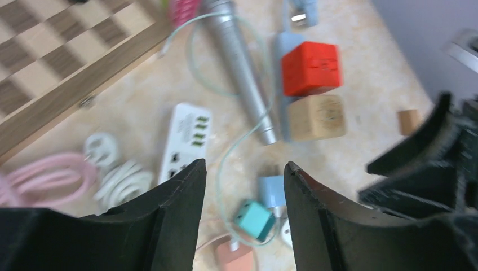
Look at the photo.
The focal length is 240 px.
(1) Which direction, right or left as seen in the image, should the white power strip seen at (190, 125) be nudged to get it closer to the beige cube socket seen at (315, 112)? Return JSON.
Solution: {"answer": "right"}
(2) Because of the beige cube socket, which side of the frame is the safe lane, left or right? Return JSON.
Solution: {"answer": "left"}
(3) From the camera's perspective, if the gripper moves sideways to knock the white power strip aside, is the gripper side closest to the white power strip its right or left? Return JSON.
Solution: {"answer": "left"}
